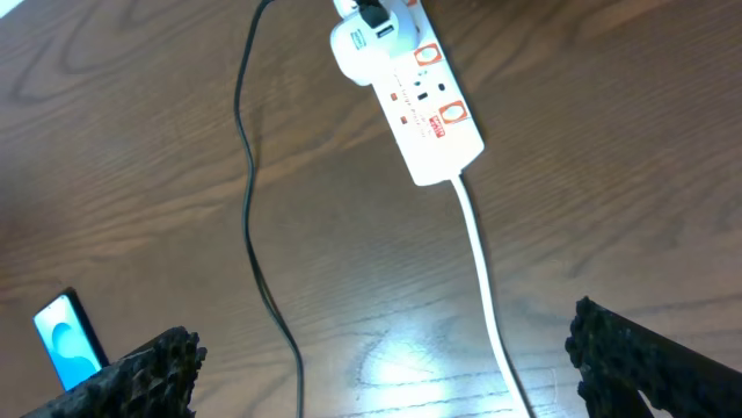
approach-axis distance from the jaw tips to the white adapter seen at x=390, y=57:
244 mm
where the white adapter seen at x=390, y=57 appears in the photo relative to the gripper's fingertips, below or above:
above
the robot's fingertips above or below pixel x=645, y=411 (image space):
above
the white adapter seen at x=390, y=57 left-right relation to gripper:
right
